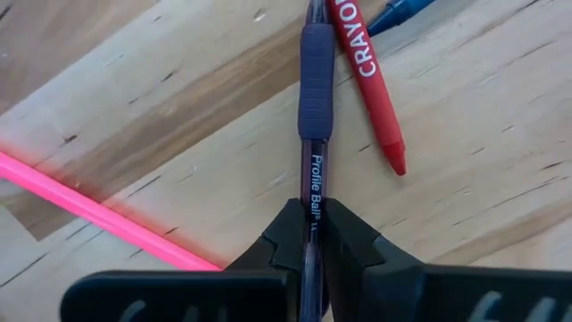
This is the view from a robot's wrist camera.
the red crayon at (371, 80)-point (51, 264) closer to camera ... red crayon at (371, 80)
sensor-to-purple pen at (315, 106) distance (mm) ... 93
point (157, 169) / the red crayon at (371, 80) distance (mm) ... 82
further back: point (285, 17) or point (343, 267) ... point (285, 17)
